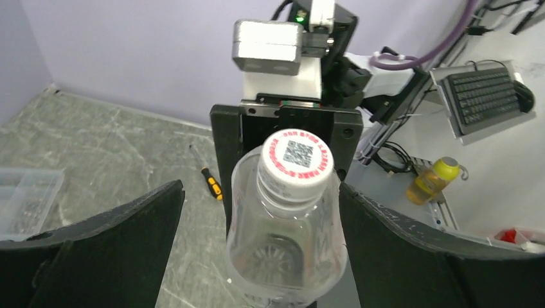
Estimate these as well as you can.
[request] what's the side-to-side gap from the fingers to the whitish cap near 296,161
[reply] Right 16 mm.
